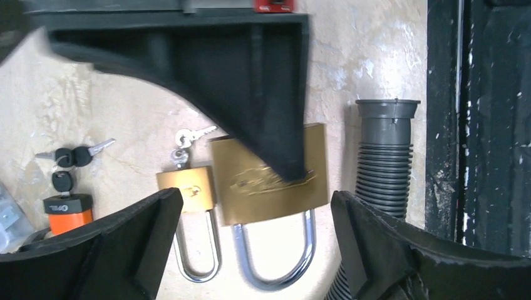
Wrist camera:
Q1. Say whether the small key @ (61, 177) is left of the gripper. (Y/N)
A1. Y

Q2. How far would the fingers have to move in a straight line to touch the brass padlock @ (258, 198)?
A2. About 0.4 cm.

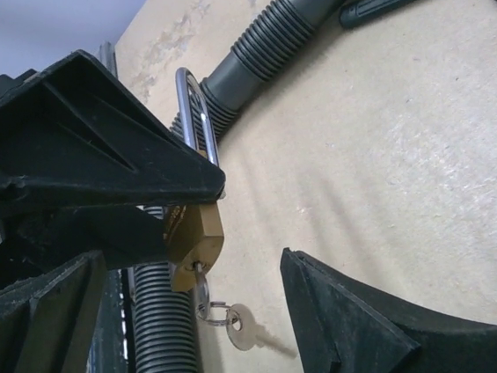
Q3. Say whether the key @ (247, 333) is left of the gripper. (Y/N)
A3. N

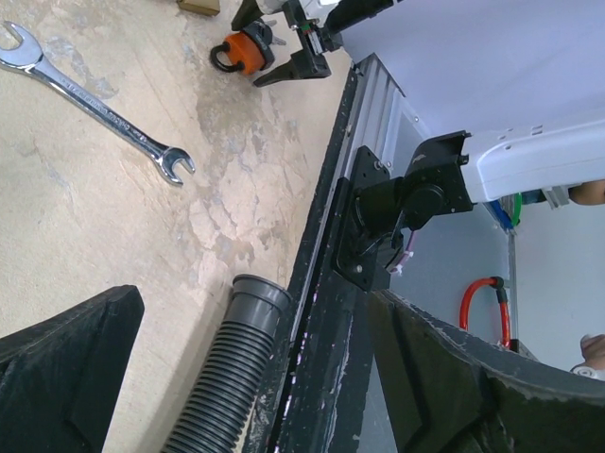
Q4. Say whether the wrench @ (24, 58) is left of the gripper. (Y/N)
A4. Y

